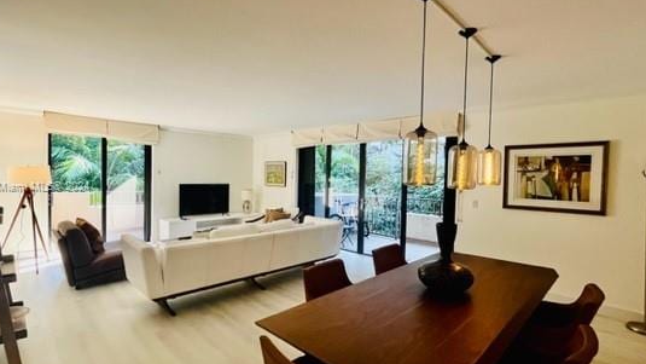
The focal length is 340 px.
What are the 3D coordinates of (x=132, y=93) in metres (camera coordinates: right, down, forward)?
(-2.27, -1.05, 3.91)

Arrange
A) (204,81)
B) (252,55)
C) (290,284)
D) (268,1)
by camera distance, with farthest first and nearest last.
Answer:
(290,284) → (204,81) → (252,55) → (268,1)

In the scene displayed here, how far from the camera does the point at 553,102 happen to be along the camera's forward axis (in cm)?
402

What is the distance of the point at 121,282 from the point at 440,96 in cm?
461

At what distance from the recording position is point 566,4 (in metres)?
1.87

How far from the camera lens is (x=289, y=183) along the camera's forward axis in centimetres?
715

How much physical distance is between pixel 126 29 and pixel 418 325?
99.6 inches

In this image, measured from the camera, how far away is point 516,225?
4.32 m

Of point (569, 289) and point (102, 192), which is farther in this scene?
point (102, 192)

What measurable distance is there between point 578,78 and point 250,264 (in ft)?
12.5

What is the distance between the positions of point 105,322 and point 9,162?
3.53m

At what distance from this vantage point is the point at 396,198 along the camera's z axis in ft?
19.3

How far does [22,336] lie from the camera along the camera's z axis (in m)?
2.45

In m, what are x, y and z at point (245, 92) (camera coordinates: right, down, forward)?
(-0.90, -1.03, 3.85)

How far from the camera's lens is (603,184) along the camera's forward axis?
12.4 feet

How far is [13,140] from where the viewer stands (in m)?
4.87

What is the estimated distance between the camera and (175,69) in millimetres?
3030

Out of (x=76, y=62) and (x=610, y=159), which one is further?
(x=610, y=159)

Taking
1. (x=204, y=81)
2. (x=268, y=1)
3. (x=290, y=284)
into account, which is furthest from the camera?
(x=290, y=284)

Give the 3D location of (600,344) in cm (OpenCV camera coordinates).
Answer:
(256, 150, 320)

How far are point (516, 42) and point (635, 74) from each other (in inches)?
58.2

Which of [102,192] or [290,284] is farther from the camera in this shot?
[102,192]

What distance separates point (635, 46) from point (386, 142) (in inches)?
143
